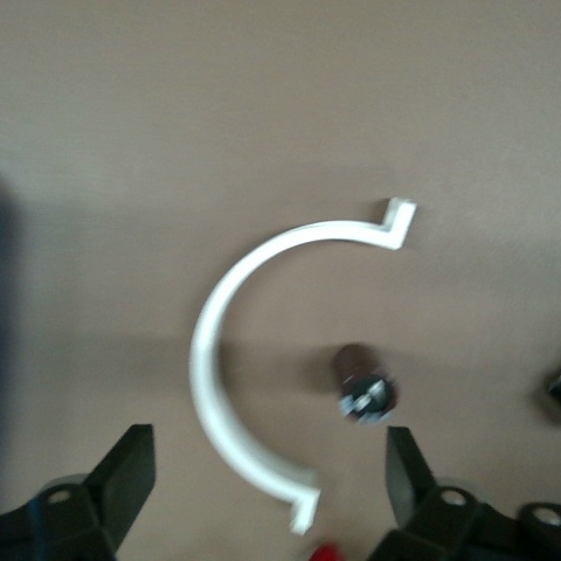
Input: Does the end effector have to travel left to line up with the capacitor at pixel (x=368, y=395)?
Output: no
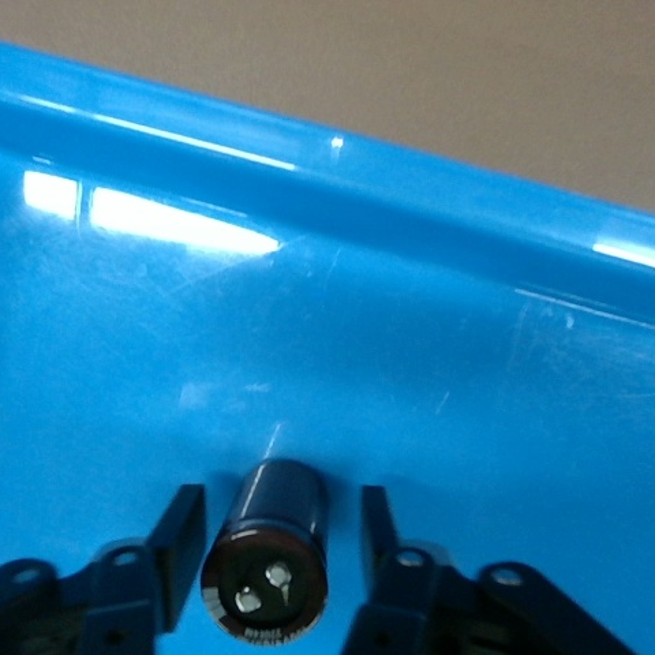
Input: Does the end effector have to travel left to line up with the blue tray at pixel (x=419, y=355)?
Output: no
